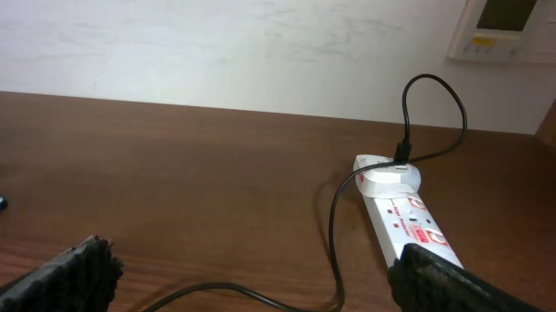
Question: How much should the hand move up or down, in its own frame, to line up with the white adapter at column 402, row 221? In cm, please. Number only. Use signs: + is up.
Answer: -13.8

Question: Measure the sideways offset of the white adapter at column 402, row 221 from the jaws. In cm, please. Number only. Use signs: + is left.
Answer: -15.7

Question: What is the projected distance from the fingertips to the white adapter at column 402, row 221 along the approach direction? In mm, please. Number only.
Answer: 191

